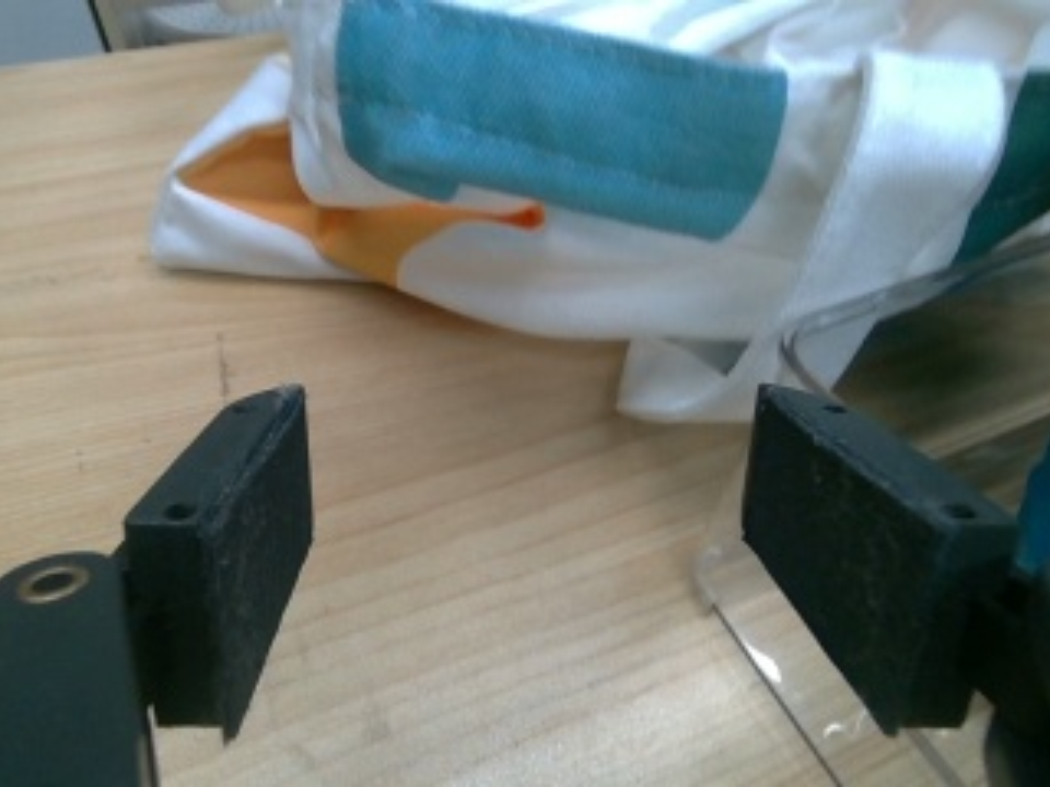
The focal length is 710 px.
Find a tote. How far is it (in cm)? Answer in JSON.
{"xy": [648, 172], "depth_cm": 13.9}
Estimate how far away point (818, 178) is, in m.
0.13
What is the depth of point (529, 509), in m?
0.19
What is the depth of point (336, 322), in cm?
24.5
